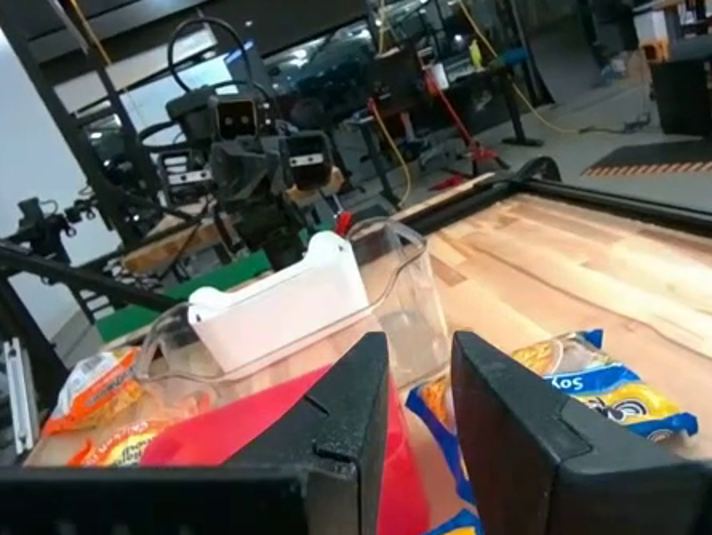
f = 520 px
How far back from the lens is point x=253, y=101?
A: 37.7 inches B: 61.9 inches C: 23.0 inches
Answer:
C: 23.0 inches
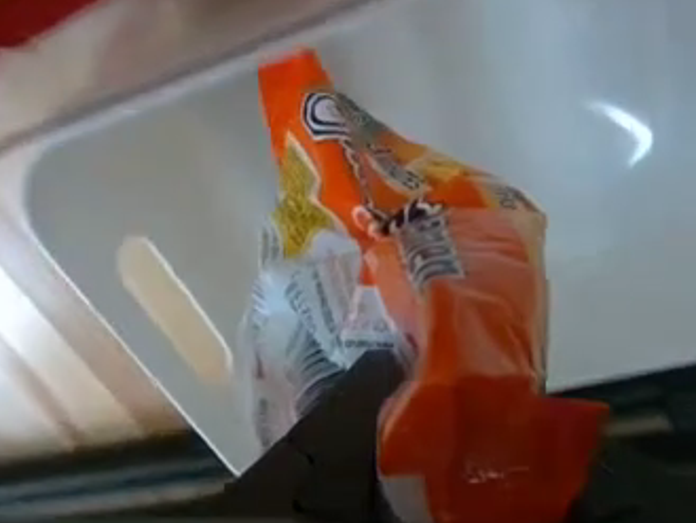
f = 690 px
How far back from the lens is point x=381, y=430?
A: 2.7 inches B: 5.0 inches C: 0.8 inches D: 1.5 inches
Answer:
A: 2.7 inches
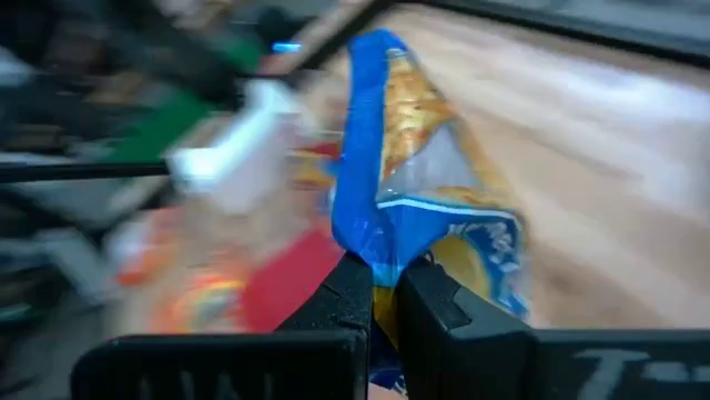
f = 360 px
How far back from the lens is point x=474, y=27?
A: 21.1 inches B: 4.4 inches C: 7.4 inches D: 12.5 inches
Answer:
A: 21.1 inches
